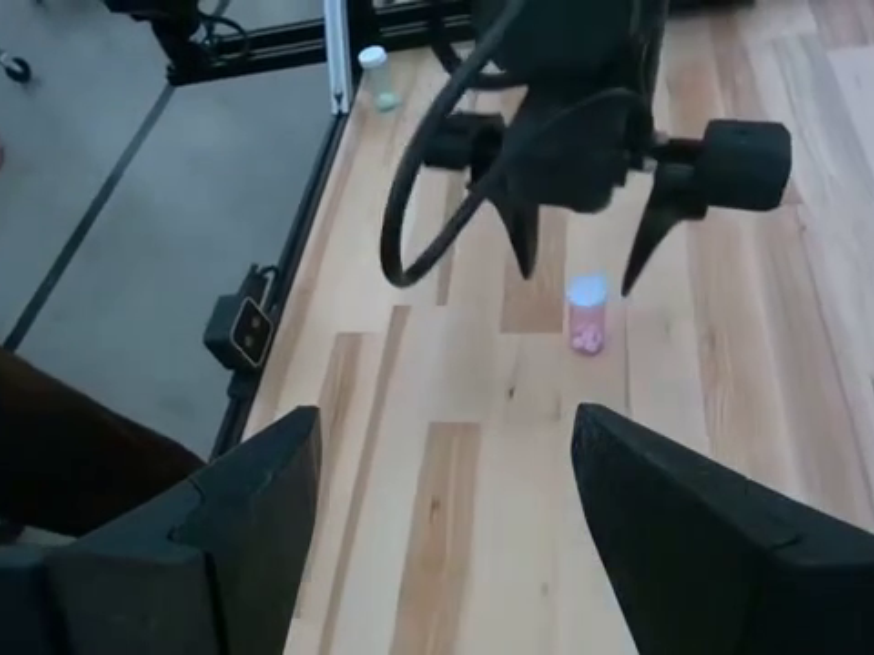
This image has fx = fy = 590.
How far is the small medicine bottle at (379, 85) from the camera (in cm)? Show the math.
True span ~ 6.6 cm
Edge pixels: (369, 48), (387, 111)
Span in pixels = sqrt((387 - 369)**2 + (111 - 48)**2) = 66 px
Depth = focal length * true span / span in pixels = 590 * 6.6 / 66 = 59.0 cm
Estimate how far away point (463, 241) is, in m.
0.502
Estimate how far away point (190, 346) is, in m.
1.673
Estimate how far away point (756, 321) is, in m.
0.393
